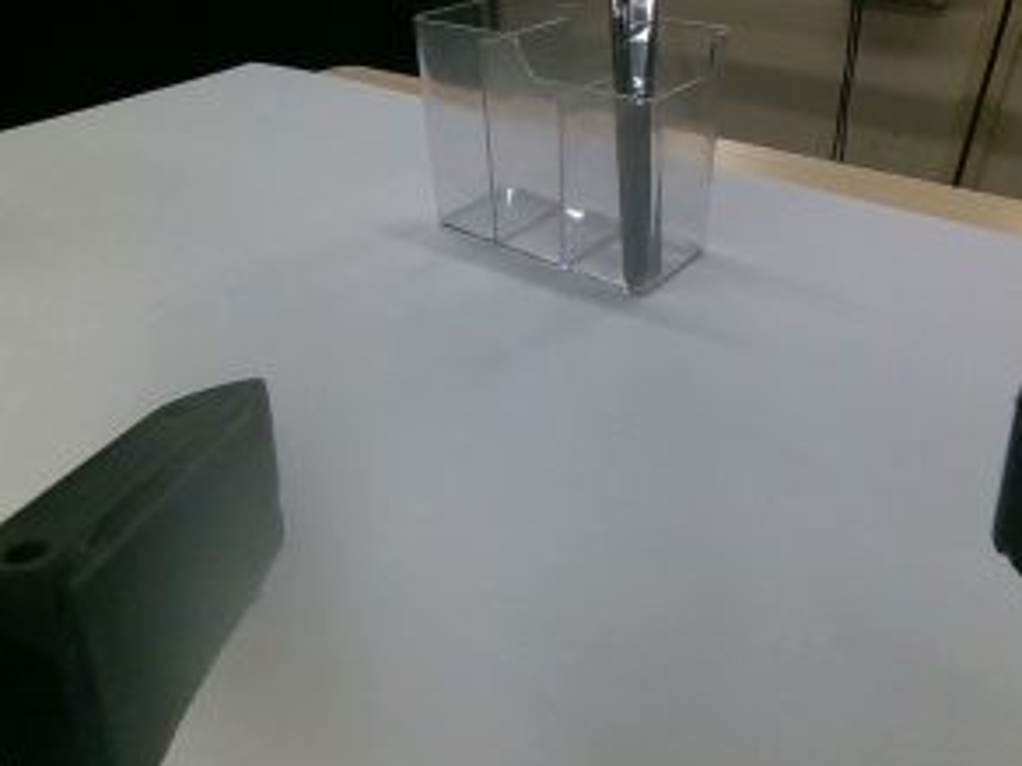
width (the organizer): 13.2 cm
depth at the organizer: 31.3 cm
